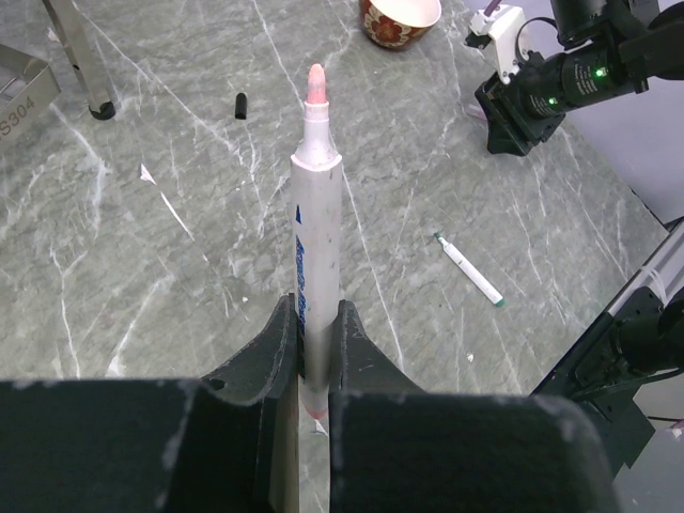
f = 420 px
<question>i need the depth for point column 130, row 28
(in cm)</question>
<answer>47.9 cm.</answer>
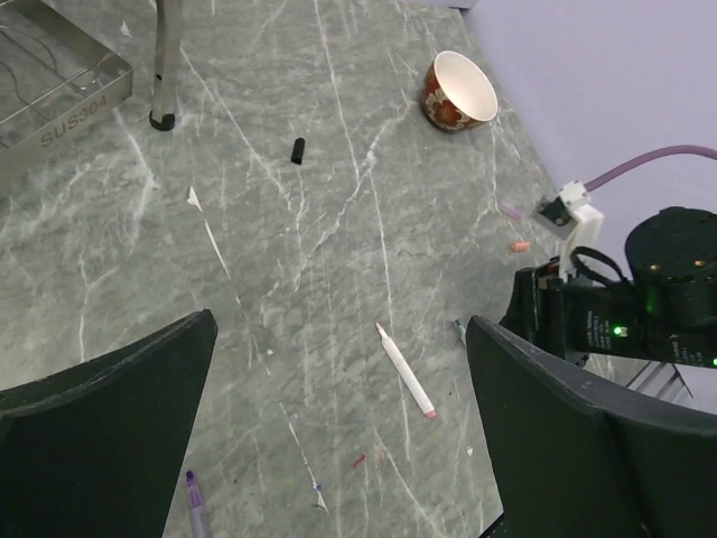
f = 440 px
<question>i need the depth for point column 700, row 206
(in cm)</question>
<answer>63.9 cm.</answer>
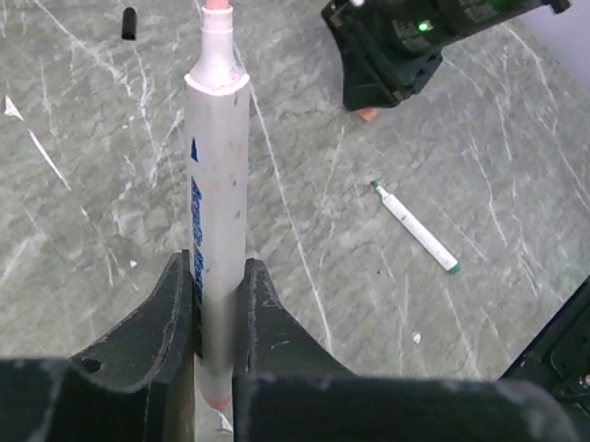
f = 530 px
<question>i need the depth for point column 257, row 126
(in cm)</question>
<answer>48.4 cm.</answer>
